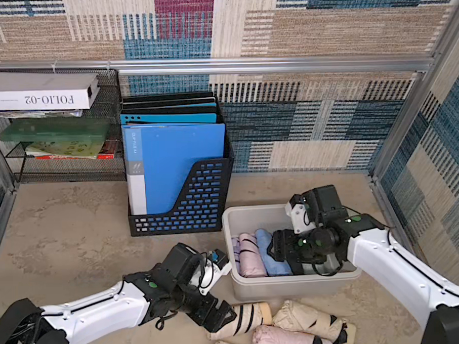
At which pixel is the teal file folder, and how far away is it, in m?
(130, 118), 0.941 m
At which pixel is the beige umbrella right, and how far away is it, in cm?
(291, 313), 87.5 cm
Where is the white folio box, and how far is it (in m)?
(83, 88), 0.809 m
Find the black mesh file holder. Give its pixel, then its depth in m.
(204, 207), 1.007 m
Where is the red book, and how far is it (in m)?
(108, 151), 1.025 m
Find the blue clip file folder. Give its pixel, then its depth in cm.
(160, 159), 94.2 cm
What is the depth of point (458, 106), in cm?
90.6
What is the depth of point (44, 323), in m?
0.486
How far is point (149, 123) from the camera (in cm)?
93.1
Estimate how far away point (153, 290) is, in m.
0.654
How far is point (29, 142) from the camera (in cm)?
103.0
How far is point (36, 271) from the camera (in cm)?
102.2
